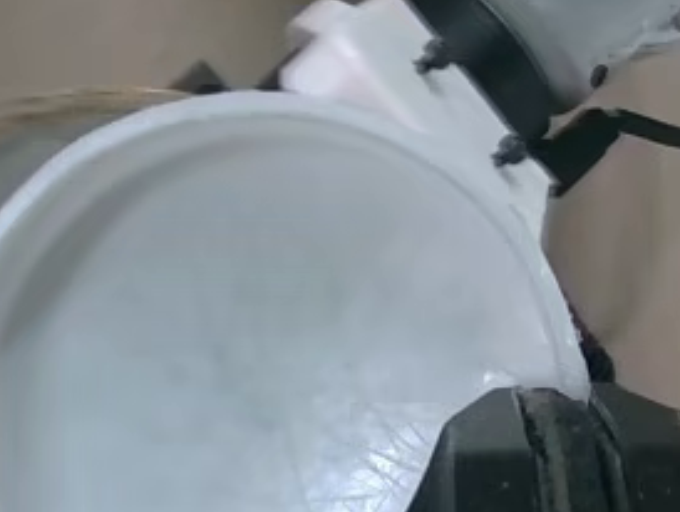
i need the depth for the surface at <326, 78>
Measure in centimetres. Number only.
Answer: 18
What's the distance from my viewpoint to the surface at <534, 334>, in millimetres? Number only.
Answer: 99
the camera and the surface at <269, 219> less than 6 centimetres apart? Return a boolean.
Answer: False
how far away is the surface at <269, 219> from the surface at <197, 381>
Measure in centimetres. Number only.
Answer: 2
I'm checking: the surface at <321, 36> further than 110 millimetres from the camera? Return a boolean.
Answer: True
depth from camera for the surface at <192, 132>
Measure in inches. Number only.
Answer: 4
